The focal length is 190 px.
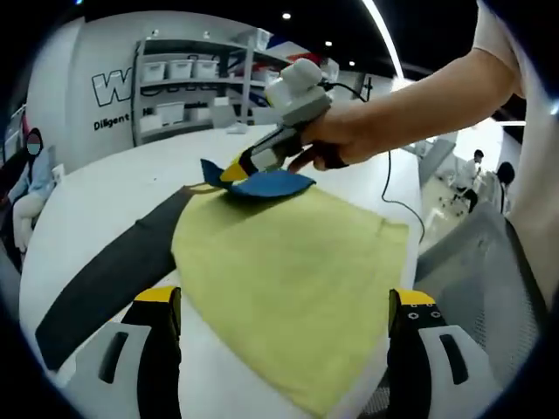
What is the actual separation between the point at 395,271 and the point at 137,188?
572 millimetres

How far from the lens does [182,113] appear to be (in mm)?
1896

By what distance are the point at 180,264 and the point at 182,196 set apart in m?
0.184

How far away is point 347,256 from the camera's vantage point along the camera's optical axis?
0.845 ft

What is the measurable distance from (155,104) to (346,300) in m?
2.847

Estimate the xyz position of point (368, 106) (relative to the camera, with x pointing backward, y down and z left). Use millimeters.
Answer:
(-173, -117, -97)

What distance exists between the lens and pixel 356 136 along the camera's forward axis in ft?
0.630

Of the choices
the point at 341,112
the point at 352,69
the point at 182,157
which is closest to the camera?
the point at 341,112

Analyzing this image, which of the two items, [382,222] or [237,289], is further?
[382,222]

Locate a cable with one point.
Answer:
(386,186)

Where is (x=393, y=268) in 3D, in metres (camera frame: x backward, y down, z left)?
(-0.239, 0.091, -0.170)

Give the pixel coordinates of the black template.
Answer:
[113,271]

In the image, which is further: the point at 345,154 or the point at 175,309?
the point at 345,154

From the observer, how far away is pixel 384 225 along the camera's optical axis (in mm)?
334

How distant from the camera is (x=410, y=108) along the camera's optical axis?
0.477 ft

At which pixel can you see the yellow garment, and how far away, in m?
[297,271], 0.228 m

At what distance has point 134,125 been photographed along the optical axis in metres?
1.614

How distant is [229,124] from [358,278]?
7.773ft

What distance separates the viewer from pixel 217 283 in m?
0.196

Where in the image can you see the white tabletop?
(105, 188)

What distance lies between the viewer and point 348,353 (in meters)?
0.135
